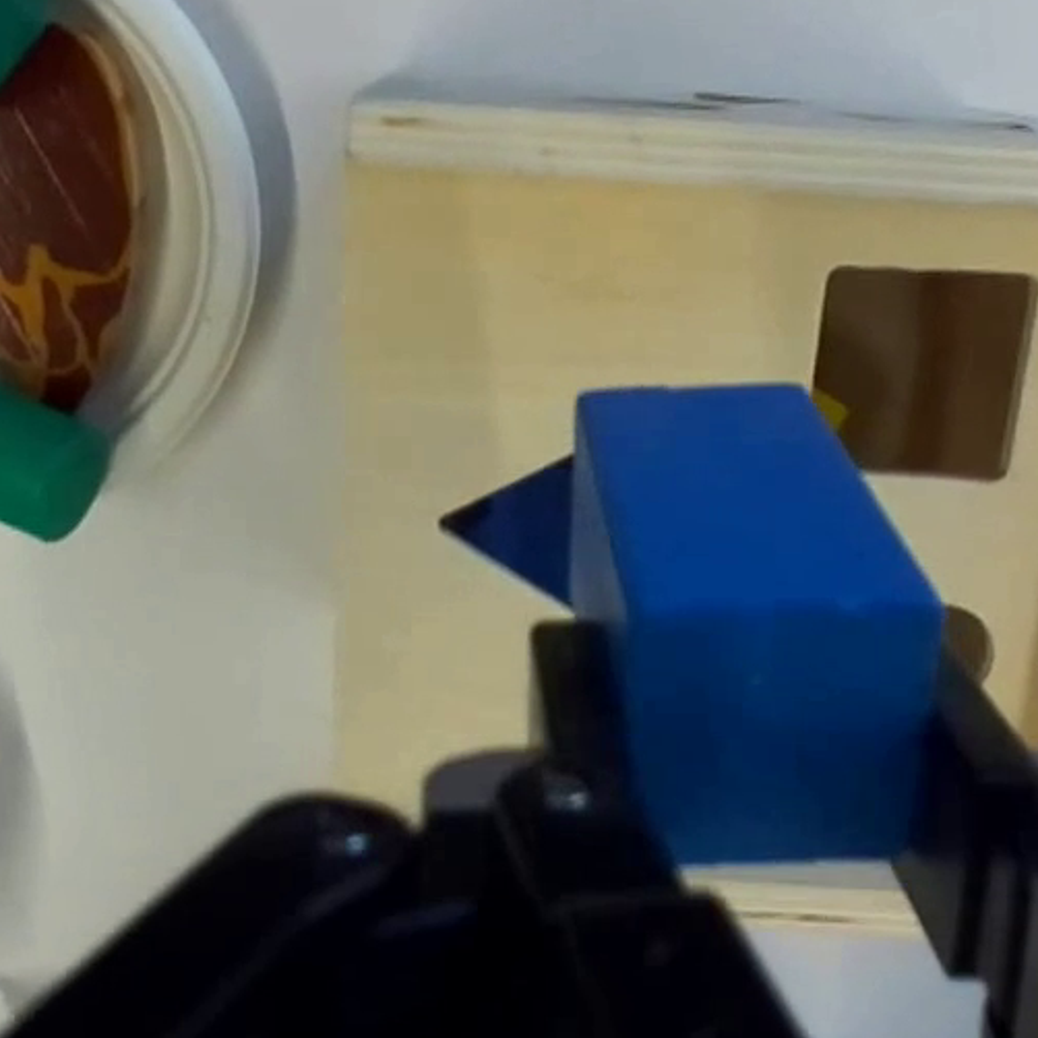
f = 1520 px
Which is farther from the spot the photo was taken from, the white bowl located at (222, 224) or the wooden box located at (445, 304)?

My answer is the white bowl.

How far back from the lens is the blue block located at (766, 635), in metres?

Estimated at 0.143 metres.

gripper aperture needed for the blue block located at (766, 635), in metres?

0.032 metres, roughly.

